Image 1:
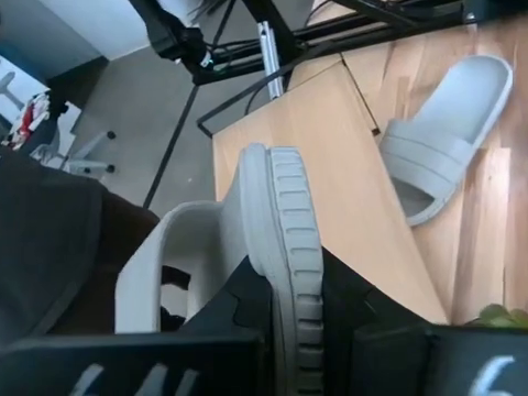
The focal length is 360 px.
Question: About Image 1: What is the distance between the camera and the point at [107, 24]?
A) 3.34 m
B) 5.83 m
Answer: A

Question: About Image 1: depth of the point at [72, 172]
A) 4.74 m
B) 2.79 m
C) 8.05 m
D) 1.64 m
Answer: B

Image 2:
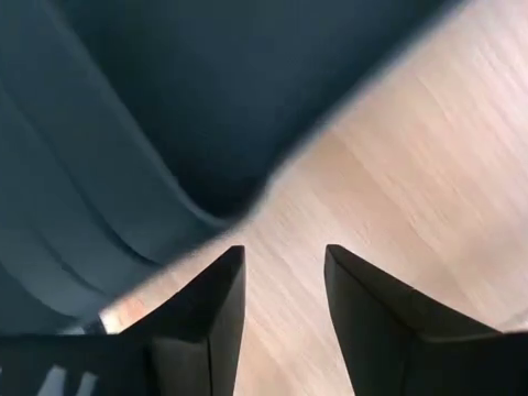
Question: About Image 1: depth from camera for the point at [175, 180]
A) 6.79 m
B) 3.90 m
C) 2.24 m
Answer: C

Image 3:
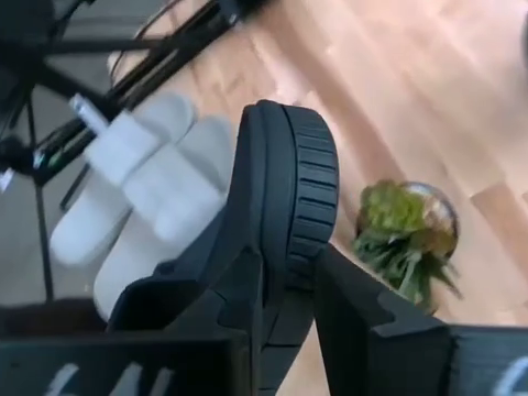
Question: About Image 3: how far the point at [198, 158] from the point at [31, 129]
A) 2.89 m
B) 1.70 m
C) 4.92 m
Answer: A

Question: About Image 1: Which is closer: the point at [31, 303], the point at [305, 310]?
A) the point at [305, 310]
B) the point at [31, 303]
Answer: A

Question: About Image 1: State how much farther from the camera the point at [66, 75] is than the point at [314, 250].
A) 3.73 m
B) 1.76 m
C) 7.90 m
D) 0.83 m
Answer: A

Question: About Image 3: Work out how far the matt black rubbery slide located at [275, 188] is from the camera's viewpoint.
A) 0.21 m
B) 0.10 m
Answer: B

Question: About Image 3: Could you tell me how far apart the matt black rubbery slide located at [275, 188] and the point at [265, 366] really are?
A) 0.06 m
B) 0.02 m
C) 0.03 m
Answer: A

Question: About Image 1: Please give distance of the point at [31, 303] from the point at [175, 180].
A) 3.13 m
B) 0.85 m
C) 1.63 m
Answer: C

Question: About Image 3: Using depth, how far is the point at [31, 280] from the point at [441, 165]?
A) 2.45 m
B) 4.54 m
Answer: A

